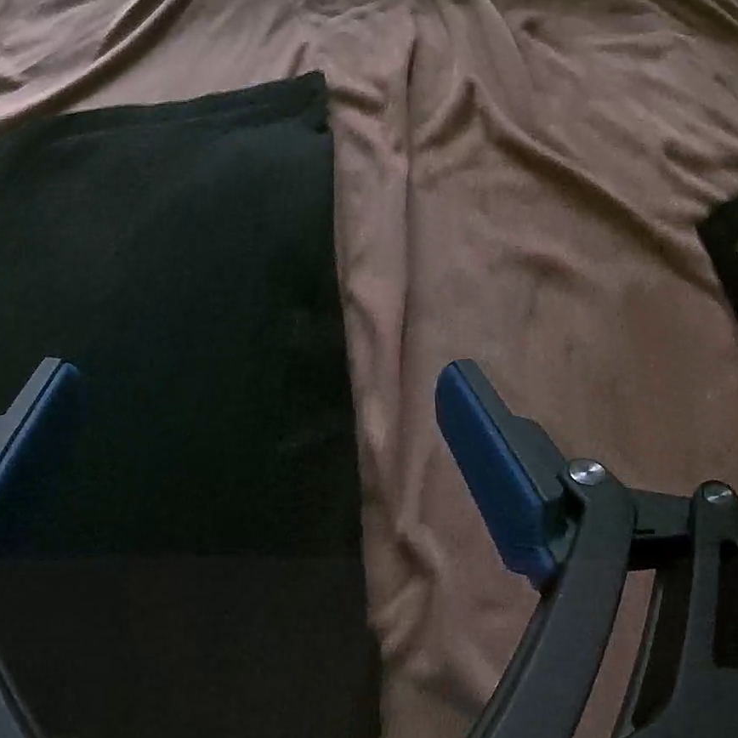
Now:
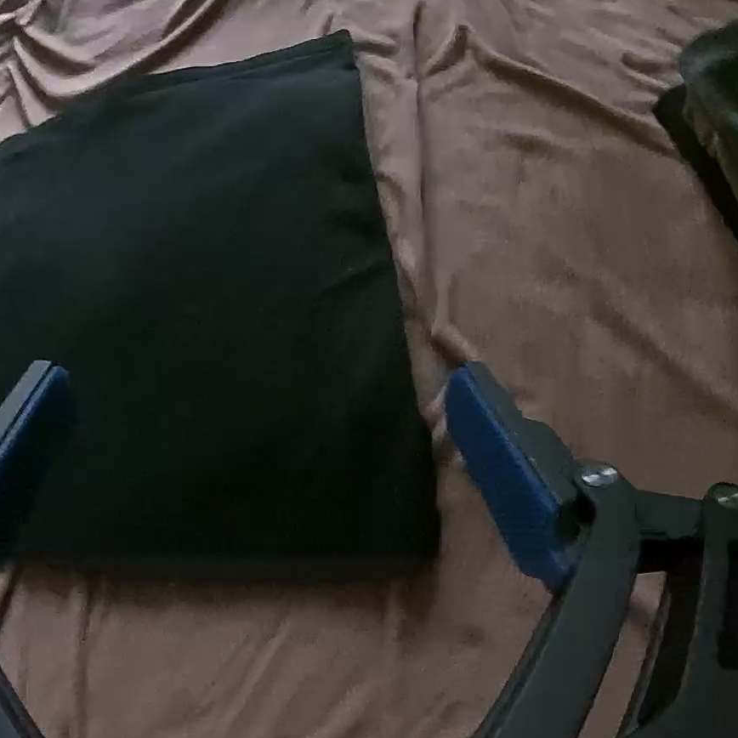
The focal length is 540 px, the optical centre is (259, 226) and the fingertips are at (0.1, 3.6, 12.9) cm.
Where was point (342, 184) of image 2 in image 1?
[300, 308]
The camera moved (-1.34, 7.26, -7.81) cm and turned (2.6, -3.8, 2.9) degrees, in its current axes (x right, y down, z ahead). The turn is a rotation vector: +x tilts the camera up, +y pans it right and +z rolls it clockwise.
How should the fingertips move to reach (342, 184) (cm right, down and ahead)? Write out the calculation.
Match in image 1: (300, 308)
Lens distortion: small
Corrected for the turn = (300, 308) rotated by (-2.6, 3.8, -2.9) degrees = (342, 331)
Disparity in y = 331 - 184 = 147 px
Pixels from centre = 331 - 226 = 105 px
Depth = (focal length × move down - pixels from centre × move ahead) / disparity = (540 × 7.26 - 105 × (-7.81)) / 147 = (3920.4 - (-820.05)) / 147 = 4740.45 / 147 = 32.2 cm
Right of the camera = (x - centre x) × depth / focal length = (342 - 259) × 32.2 / 540 = 4.9 cm
Down from the camera = (y - centre y) × depth / focal length = (184 - 226) × 32.2 / 540 = -2.5 cm
Offset = (right, down, depth) - fingertips = (4.9, -2.5, 32.2) - (0.1, 3.6, 12.9) = (4.8, -6.1, 19.3) cm
Would the fingertips close on that exact spot? no
